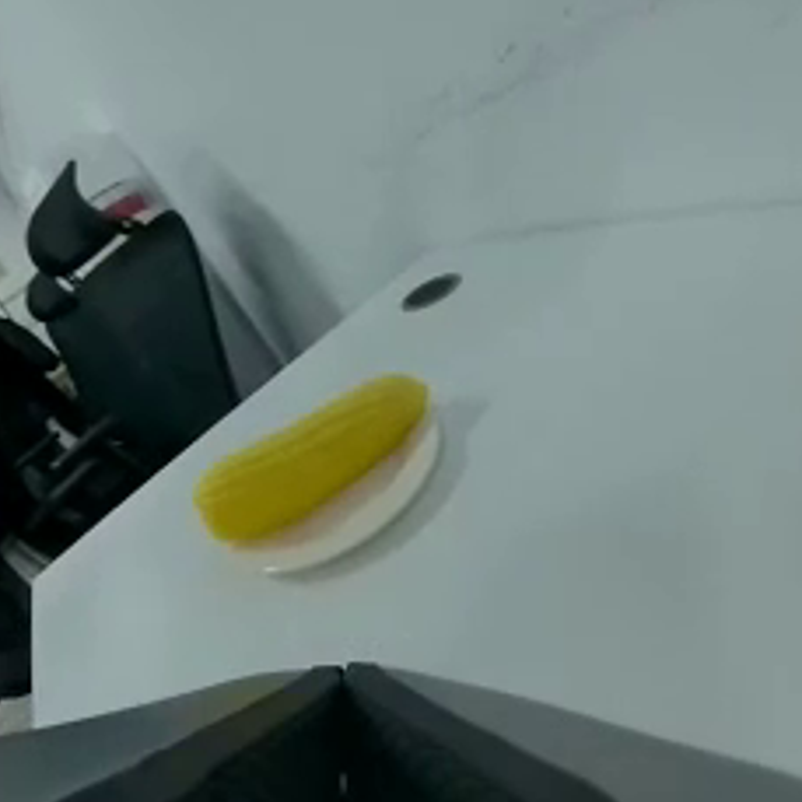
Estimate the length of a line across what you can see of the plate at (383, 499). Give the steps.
Physical span: about 12.8 cm
Edges: (265, 570), (438, 445)
Span in the image = sqrt((438 - 265)^2 + (570 - 445)^2) = 213 px
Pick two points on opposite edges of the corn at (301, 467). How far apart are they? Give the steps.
Physical span: about 16.3 cm
Edges: (203, 521), (428, 399)
Span in the image = sqrt((428 - 203)^2 + (521 - 399)^2) = 256 px
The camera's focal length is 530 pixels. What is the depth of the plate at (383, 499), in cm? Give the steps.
Depth = focal length * physical span / span in the image = 530 * 12.8 / 213 = 31.8 cm
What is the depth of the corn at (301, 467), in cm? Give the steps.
Depth = focal length * physical span / span in the image = 530 * 16.3 / 256 = 33.7 cm
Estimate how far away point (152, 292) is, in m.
1.151
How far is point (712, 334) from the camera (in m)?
0.272
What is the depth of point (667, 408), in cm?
25.0
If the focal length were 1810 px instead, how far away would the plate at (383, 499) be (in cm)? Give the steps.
Depth = focal length * physical span / span in the image = 1810 * 12.8 / 213 = 108.8 cm
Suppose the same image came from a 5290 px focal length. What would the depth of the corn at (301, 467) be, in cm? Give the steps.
Depth = focal length * physical span / span in the image = 5290 * 16.3 / 256 = 336.8 cm
